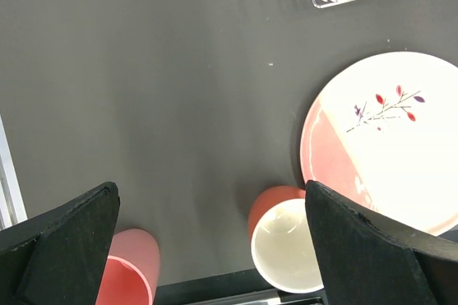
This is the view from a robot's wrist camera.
Question: Relative to my fingertips, how far to the side is the cup at (283, 253) in centimeters?
Answer: right: 7 centimeters

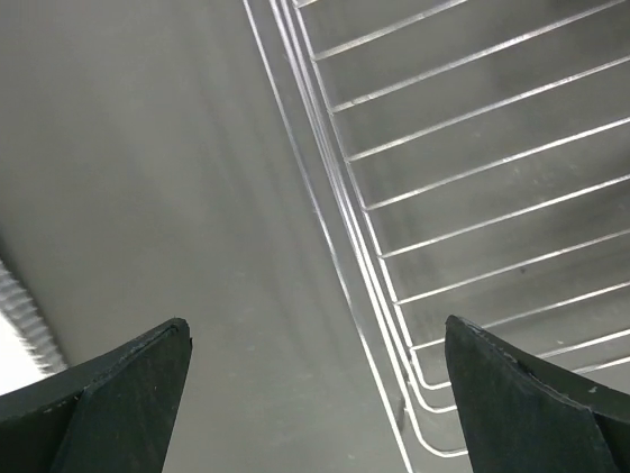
Question: Relative to my fingertips, how far to the side is the dish rack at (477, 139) in centimeters?
Answer: right: 10 centimeters

